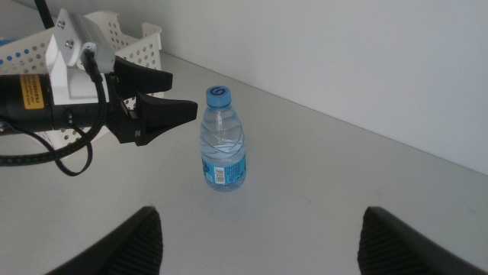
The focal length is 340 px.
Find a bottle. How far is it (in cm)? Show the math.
Location: (223, 142)
Opposite edges: (200, 140), (244, 136)
Span in pixels = √((244 - 200)² + (140 - 136)²) = 44 px
Physical span ≈ 6.1 cm
Depth = focal length · physical span / span in pixels = 340 · 6.1 / 44 = 47.1 cm
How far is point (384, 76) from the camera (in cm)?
56.1
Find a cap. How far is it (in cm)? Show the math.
Location: (219, 99)
Opposite edges: (206, 96), (230, 96)
Span in pixels = 230 - 206 = 24 px
Physical span ≈ 3.1 cm
Depth = focal length · physical span / span in pixels = 340 · 3.1 / 24 = 43.9 cm
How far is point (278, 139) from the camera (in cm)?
62.4
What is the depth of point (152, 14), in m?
0.822
